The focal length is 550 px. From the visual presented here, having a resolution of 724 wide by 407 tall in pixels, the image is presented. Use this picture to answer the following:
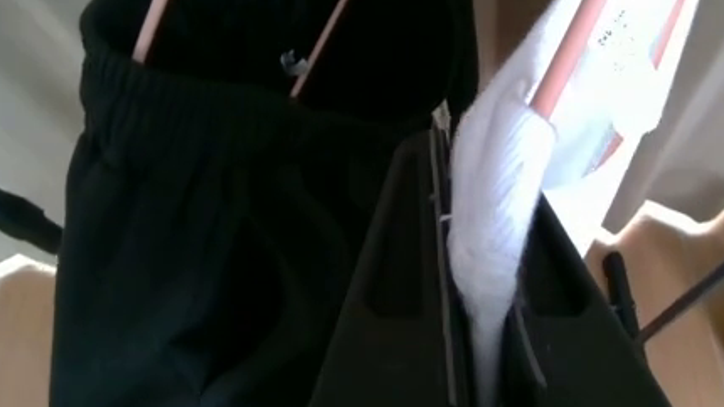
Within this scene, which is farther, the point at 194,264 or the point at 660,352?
the point at 660,352

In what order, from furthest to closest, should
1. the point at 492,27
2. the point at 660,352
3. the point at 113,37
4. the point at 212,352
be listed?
1. the point at 660,352
2. the point at 492,27
3. the point at 212,352
4. the point at 113,37

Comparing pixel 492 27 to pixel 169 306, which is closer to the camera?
pixel 169 306

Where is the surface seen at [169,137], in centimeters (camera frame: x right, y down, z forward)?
(-6.5, -2.3, 19.2)

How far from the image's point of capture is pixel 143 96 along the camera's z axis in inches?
7.20

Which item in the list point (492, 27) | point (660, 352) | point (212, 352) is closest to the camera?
point (212, 352)

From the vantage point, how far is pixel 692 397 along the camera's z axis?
1.050 m

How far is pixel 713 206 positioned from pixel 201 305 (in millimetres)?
1119

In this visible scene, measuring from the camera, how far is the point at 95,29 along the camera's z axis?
7.33 inches

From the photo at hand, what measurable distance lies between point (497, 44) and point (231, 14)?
0.522 metres

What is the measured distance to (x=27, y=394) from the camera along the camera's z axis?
4.398 ft

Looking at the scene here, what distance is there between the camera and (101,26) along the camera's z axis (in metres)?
0.189

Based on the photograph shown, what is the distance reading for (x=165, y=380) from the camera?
0.233 metres

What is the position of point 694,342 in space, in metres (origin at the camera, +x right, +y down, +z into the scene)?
(0.705, 0.296, 1.100)

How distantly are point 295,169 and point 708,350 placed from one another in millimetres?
1170

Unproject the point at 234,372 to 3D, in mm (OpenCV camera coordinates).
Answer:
(-56, 75, 252)

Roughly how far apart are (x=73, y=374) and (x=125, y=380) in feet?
0.066

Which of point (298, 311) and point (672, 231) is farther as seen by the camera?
point (672, 231)

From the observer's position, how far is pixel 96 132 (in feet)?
0.635

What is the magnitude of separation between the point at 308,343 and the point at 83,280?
0.396ft

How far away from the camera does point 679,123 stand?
779 mm

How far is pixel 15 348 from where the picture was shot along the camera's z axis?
1401mm

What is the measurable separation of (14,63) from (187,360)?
0.603 metres
